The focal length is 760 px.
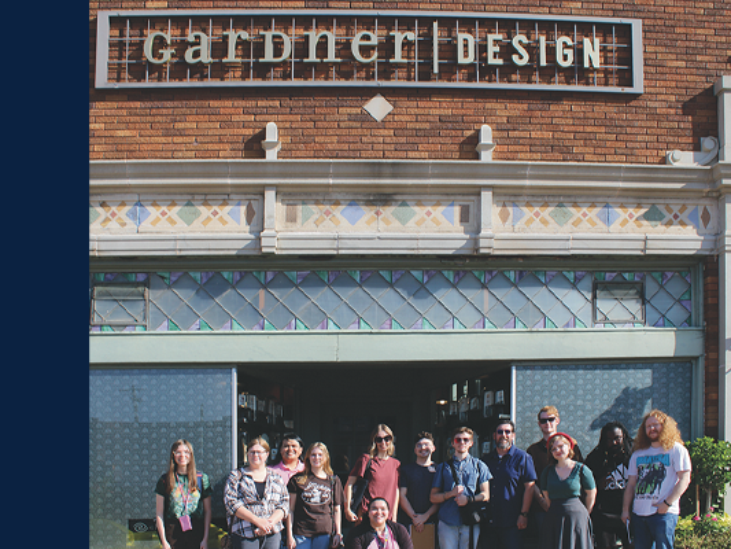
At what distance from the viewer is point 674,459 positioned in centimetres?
605

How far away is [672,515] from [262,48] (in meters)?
6.13

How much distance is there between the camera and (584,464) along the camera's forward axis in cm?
645

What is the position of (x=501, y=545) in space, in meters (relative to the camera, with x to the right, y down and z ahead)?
(1.23, 2.46, 6.80)

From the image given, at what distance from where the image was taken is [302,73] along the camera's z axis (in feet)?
27.0

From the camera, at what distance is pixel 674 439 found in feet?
20.1

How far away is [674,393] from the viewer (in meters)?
7.92

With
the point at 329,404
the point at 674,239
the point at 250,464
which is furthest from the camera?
the point at 329,404

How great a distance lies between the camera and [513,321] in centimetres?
804

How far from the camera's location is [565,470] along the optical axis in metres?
6.08

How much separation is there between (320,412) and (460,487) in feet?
20.8

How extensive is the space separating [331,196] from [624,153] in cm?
319

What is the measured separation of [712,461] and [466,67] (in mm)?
4825

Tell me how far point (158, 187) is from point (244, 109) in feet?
4.01

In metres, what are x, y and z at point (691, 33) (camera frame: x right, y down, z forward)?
(3.61, -2.67, 8.13)

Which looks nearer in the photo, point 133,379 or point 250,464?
point 250,464

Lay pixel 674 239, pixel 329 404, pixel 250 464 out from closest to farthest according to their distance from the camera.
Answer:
pixel 250 464, pixel 674 239, pixel 329 404

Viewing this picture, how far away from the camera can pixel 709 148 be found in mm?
7926

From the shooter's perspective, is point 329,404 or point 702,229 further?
point 329,404

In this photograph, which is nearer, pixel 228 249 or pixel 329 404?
pixel 228 249

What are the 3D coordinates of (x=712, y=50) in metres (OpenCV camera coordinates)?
(3.84, -2.49, 8.12)

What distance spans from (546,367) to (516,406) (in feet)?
1.74

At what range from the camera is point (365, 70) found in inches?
323
